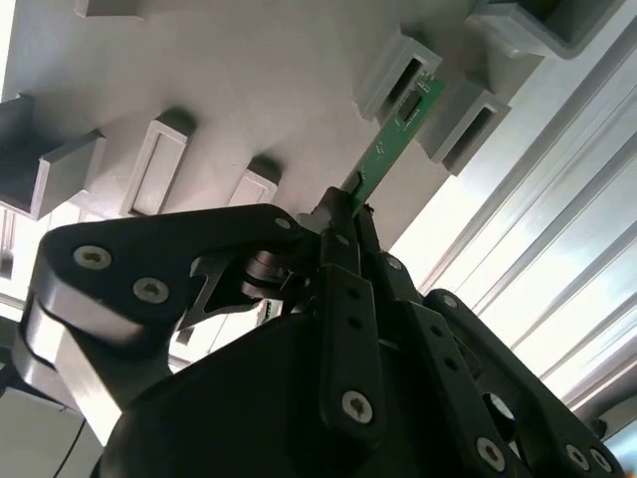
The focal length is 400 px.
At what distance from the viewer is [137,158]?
18.6cm

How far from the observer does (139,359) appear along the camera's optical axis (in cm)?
7.2

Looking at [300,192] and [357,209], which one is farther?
[300,192]

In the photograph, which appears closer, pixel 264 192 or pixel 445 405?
pixel 445 405

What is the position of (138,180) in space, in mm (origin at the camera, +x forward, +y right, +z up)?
(192, -87, 27)

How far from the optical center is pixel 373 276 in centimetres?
12.4

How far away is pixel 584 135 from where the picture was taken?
192 millimetres

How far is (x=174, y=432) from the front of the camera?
0.056 meters

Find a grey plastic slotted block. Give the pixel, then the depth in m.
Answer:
(394, 71), 0.154 m

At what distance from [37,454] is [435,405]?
173.6cm

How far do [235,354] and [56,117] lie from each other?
0.179 metres

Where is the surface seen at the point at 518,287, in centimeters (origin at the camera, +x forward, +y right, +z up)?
(24.0, 12.3, -3.1)

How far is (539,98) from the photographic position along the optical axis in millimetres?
184

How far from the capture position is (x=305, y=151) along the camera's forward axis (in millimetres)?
193

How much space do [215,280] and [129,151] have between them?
5.00 inches

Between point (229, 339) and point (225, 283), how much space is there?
0.178 m

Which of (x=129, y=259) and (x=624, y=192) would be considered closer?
(x=129, y=259)

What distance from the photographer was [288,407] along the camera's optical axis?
0.068 metres
